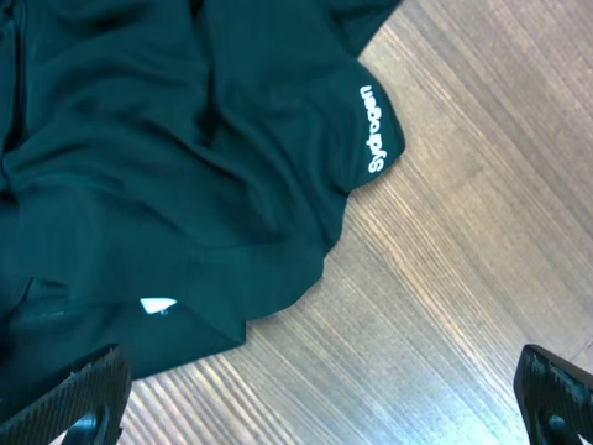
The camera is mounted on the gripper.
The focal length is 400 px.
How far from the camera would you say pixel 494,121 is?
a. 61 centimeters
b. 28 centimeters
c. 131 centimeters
b
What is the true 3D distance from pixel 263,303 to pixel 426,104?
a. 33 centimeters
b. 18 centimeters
b
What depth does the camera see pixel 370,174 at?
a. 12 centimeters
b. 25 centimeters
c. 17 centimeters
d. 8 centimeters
b
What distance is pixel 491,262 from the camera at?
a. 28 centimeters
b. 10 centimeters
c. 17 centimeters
a
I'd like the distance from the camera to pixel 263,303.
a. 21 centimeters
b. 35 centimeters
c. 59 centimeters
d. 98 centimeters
a
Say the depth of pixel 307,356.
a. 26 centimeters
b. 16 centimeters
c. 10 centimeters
a
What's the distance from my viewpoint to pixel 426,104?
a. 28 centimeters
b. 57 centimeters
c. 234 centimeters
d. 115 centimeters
a
